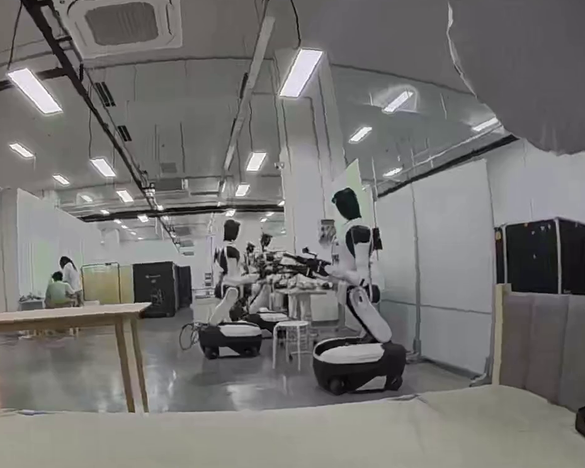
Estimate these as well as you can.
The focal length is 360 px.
1. In terms of depth, which comes first from the camera: the spot at <101, 187> or the spot at <119, 81>? Answer in a sentence.
The closer one is the spot at <119, 81>.
2. Distance of the spot at <101, 187> relative to the spot at <119, 81>? A rough figure will do. Answer in a sentence.
That's roughly 2.6 m.
3. Camera-to-spot at <116, 176> range? A rough figure will do. Tell me briefly.
Roughly 7.4 m.
4. Is it more than 4 m from the camera to the spot at <274, 114>? True or false?
true
5. Check if the spot at <227, 329> is closer to camera than the spot at <490, 156>. True or false?
true
6. Estimate how far from the lens the spot at <173, 43> is. A rough figure will do. Tell me briefly.
Looks like 3.2 m.
